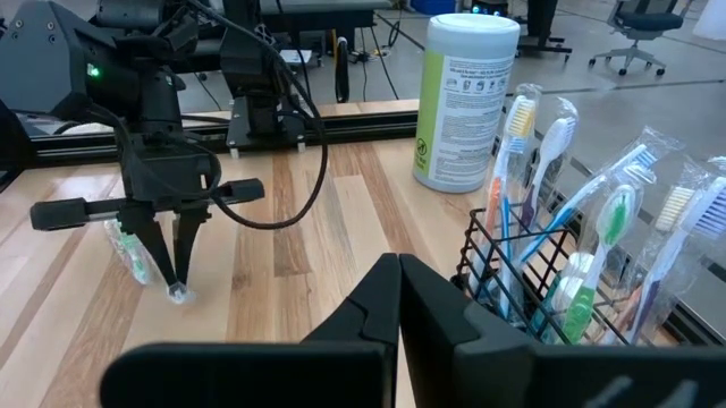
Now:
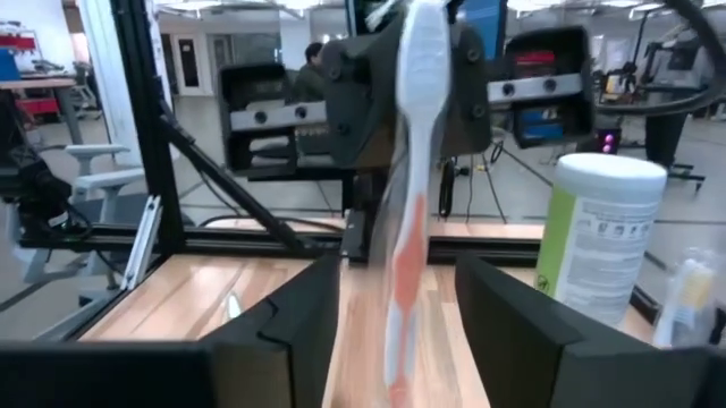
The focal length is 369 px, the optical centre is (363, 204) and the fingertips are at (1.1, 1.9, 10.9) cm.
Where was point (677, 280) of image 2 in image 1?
[509, 114]
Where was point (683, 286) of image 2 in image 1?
[513, 118]
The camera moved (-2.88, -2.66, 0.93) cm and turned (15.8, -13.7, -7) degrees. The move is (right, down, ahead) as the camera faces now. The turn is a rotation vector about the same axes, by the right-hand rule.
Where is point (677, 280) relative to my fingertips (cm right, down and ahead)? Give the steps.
In image 1: (509, 114)
Lens distortion: small
Corrected for the turn = (509, 114) rotated by (-15.8, 13.7, 7) degrees = (624, 239)
Shift in x = 624 − 677 = -53 px
Pixels from centre = 624 − 363 = 261 px
Depth = (focal length × move right − pixels from centre × move ahead) ÷ shift = (369 × (-2.88) − 261 × 0.93) ÷ (-53) = (-1062.72 − 242.73) ÷ (-53) = -1305.45 ÷ (-53) = 24.6 cm
Right of the camera ≈ 21.2 cm
Down from the camera ≈ 5.1 cm
From the fingertips = (right, down, depth) − fingertips = (21.2, 5.1, 24.6) − (1.1, 1.9, 10.9) = (20.1, 3.2, 13.7) cm
Between the fingers? no
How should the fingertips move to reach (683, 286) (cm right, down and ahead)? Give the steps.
In image 1: (513, 118)
Lens distortion: small
Corrected for the turn = (513, 118) rotated by (-15.8, 13.7, 7) degrees = (629, 244)
Shift in x = 629 − 683 = -54 px
Pixels from centre = 629 − 363 = 266 px
Depth = (focal length × move right − pixels from centre × move ahead) ÷ shift = (369 × (-2.88) − 266 × 0.93) ÷ (-54) = (-1062.72 − 247.38) ÷ (-54) = -1310.1 ÷ (-54) = 24.3 cm
Right of the camera ≈ 21.3 cm
Down from the camera ≈ 5.4 cm
From the fingertips = (right, down, depth) − fingertips = (21.3, 5.4, 24.3) − (1.1, 1.9, 10.9) = (20.2, 3.5, 13.4) cm
Between the fingers? no
